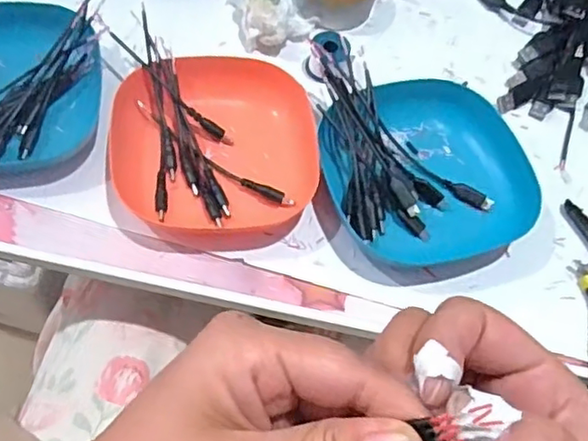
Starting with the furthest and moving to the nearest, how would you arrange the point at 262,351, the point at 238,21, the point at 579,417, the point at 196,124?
the point at 238,21 > the point at 196,124 > the point at 579,417 > the point at 262,351

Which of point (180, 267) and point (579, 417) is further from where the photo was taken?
point (180, 267)

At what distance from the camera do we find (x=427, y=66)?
1.711 feet

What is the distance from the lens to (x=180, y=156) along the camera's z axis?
429mm

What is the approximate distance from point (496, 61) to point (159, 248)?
315mm

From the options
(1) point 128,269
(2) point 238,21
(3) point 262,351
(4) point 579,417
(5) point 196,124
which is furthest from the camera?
(2) point 238,21

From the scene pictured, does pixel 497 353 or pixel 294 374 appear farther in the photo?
pixel 497 353

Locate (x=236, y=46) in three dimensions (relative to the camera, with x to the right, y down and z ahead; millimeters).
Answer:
(-47, -139, 498)

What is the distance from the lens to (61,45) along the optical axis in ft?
1.414

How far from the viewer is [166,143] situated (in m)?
0.431

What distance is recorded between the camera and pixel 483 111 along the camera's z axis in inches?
18.18

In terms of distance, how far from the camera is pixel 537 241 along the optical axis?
17.83 inches

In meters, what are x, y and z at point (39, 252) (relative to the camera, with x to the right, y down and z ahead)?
(-0.168, 0.021, 0.390)

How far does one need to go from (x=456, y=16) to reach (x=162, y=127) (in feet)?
0.901

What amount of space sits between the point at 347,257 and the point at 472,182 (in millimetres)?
109

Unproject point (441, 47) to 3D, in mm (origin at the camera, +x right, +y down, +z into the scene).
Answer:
(120, -142, 531)

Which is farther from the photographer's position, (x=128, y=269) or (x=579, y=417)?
(x=128, y=269)

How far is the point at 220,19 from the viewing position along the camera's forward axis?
505 mm

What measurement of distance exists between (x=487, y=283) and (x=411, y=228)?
2.42 inches

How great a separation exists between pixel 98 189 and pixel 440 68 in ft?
0.952

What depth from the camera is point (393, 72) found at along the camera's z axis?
0.514 m

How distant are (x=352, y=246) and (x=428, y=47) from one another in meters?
0.204

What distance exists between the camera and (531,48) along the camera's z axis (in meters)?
0.525
